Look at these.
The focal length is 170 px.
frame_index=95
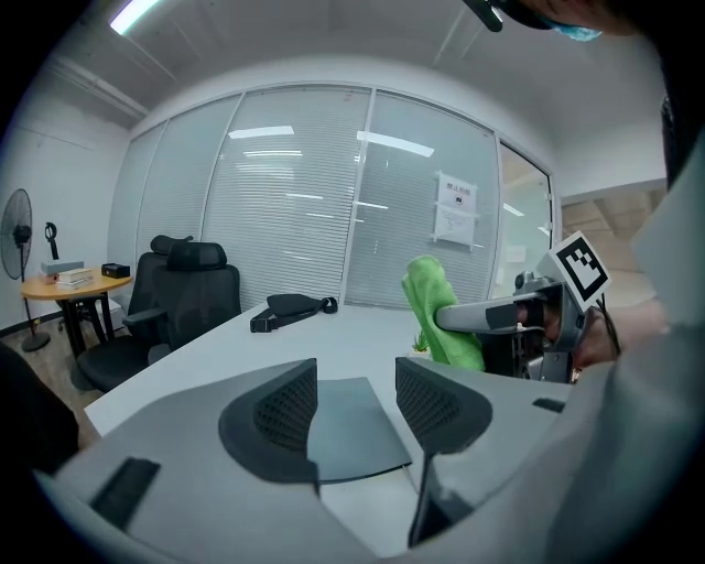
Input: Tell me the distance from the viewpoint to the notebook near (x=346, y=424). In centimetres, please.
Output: 23.0 centimeters
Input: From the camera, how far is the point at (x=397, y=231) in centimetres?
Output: 99.3 centimeters
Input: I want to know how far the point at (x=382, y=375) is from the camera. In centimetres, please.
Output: 39.8 centimeters
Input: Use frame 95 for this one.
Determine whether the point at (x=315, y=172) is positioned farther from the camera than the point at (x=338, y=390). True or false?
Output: true
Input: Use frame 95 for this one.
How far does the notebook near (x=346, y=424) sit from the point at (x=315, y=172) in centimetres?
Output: 116.6 centimeters
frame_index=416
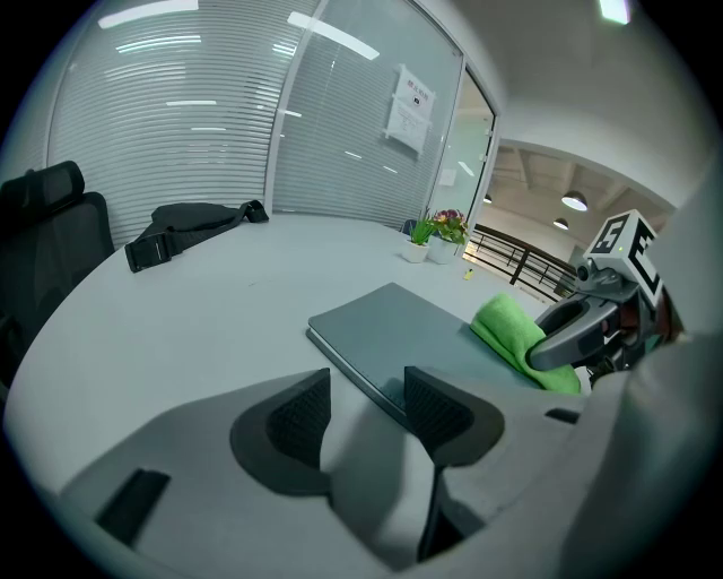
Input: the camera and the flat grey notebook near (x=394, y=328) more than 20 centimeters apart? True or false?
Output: false
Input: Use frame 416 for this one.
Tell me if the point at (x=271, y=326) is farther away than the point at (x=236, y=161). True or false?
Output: false
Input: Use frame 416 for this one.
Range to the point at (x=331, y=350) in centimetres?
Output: 12.2 centimeters
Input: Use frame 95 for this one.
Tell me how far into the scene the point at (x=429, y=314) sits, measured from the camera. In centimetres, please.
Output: 16.3 centimeters
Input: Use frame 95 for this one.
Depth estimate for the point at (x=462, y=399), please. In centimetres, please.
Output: 4.5 centimeters
